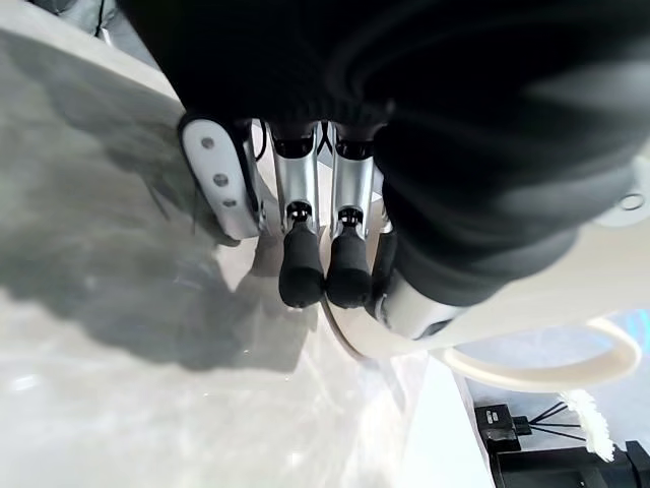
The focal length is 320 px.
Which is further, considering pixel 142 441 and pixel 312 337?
pixel 312 337

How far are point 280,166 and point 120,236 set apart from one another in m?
0.065

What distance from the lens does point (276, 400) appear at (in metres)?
0.133

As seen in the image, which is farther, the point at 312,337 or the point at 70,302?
the point at 312,337

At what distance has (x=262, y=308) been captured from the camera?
14.5cm

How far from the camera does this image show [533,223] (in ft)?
0.184

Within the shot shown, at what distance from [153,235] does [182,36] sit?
0.253 ft

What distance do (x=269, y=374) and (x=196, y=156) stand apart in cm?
9.1

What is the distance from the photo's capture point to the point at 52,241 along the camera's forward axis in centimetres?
9.5

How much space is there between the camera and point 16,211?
0.092 m

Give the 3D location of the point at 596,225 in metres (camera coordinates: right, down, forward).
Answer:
(0.102, -0.015, 0.121)

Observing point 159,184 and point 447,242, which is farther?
point 159,184

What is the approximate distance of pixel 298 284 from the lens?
4.71 inches

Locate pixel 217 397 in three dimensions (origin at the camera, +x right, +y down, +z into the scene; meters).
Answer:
(-0.040, 0.048, 0.113)

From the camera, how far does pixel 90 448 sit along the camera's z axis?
3.26 inches

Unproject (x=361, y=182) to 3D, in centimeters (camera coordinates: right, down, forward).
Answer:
(1.3, -3.5, 13.5)

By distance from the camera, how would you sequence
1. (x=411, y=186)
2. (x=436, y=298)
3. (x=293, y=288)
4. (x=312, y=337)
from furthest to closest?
(x=312, y=337) > (x=293, y=288) > (x=436, y=298) > (x=411, y=186)

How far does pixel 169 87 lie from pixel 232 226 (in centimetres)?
9.1

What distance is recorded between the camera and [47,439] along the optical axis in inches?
3.09

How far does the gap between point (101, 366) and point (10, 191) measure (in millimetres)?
58

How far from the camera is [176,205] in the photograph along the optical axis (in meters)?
0.131

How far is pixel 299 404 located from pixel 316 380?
18mm

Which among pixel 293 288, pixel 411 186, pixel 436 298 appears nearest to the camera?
pixel 411 186
